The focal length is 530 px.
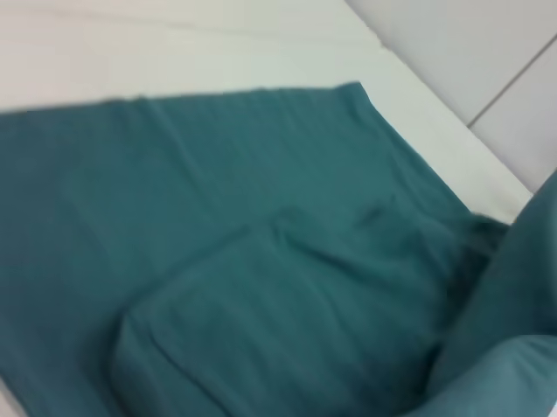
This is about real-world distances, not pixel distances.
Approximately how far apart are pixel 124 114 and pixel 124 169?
0.189 feet

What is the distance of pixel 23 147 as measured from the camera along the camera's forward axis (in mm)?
311

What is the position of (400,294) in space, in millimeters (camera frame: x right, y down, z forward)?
(99, 69, 432)

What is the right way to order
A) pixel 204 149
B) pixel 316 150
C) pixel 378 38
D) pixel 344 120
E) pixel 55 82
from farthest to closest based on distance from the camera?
pixel 378 38 > pixel 344 120 > pixel 316 150 > pixel 204 149 > pixel 55 82

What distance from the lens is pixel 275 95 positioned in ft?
1.77

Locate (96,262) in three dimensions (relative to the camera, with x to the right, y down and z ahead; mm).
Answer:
(-98, 29, 287)

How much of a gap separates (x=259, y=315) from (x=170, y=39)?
11.53 inches

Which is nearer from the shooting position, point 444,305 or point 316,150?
point 444,305

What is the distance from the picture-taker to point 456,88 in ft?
2.86

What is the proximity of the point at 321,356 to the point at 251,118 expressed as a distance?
234 mm

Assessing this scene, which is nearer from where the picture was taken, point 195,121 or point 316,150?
point 195,121

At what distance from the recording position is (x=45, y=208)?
291mm

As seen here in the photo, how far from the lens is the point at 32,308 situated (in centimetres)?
24.7

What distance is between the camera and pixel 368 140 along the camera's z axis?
0.59 m

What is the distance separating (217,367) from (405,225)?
0.924ft

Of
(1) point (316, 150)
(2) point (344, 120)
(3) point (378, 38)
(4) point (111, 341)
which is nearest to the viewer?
(4) point (111, 341)

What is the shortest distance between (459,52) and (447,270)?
49.3cm

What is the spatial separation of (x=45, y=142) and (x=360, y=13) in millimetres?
742

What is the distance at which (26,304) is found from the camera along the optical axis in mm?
246

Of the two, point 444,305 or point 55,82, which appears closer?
point 55,82

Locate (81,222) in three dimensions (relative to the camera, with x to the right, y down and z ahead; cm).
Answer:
(-11.0, 0.8, 30.0)

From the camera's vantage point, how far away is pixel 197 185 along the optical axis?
37.8cm

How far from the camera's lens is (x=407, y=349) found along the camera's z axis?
1.276 ft
